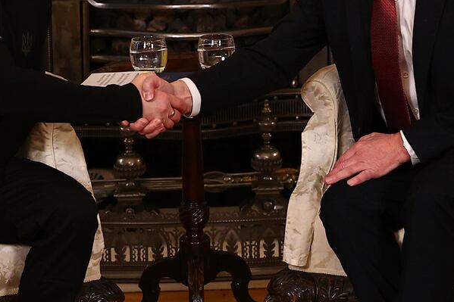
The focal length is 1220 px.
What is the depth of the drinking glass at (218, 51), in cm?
285.2
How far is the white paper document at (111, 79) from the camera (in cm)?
273.0
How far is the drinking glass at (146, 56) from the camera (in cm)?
278.7
